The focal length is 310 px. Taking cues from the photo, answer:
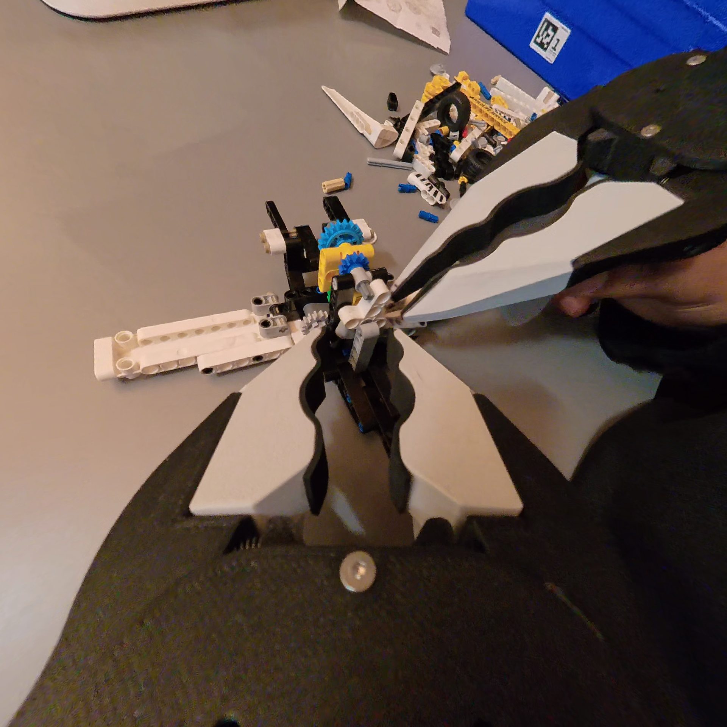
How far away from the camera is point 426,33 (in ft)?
1.167

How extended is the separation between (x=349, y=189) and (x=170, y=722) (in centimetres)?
26.9

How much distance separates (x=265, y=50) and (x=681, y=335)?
0.414 meters

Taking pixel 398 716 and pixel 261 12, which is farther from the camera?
pixel 261 12

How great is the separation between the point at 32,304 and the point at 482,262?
0.216 meters

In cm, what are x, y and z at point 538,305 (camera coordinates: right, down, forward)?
(8.8, -2.9, 15.3)

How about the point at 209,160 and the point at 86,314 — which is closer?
the point at 86,314

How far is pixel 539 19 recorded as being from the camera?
1.203ft

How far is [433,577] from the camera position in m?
0.050

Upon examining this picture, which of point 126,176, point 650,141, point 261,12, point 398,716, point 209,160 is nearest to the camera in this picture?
point 398,716

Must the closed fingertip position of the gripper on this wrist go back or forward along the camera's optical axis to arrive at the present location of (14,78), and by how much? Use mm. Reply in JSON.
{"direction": "forward", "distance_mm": 55}

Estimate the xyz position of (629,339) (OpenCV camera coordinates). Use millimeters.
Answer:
(190, -17, 218)

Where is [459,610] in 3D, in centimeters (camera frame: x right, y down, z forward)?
(1.5, 3.7, 4.6)

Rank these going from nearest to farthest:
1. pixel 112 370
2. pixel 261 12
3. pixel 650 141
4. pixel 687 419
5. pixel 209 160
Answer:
1. pixel 650 141
2. pixel 112 370
3. pixel 687 419
4. pixel 209 160
5. pixel 261 12

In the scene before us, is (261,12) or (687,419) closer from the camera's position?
(687,419)

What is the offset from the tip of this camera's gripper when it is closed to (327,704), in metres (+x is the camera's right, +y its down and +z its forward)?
(-0.005, 0.057, -0.115)

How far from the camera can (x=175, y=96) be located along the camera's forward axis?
23.6cm

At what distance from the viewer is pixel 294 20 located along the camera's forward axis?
1.048 feet

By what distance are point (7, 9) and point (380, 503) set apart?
447 millimetres

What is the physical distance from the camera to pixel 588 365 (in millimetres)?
219

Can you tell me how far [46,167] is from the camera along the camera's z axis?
0.186 metres

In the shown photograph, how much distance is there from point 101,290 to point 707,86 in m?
0.284

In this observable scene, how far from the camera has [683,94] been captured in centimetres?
11.9

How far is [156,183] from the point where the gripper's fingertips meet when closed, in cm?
17.6

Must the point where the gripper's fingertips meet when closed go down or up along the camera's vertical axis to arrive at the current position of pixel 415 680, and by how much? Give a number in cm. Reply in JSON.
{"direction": "down", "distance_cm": 5.6}

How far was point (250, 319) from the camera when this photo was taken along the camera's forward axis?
0.168 meters

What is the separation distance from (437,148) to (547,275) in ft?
0.726
